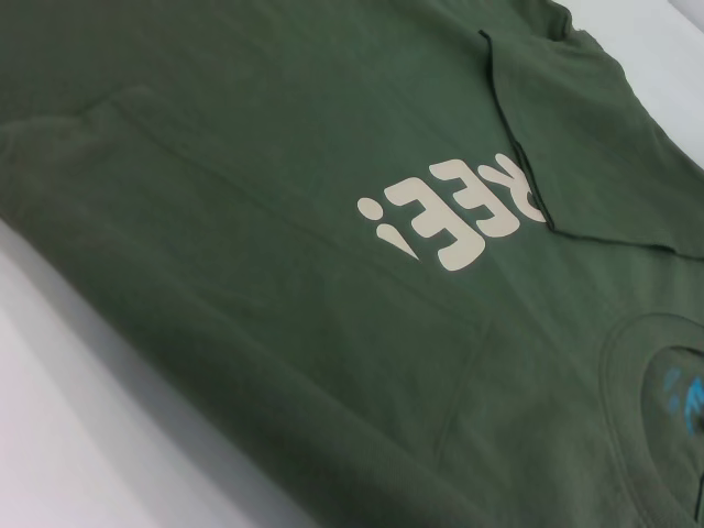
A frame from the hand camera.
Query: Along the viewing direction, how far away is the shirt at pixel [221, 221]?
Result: approx. 268 millimeters
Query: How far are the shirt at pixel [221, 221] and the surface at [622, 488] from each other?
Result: approx. 196 millimeters
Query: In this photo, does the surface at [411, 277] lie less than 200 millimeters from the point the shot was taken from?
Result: no
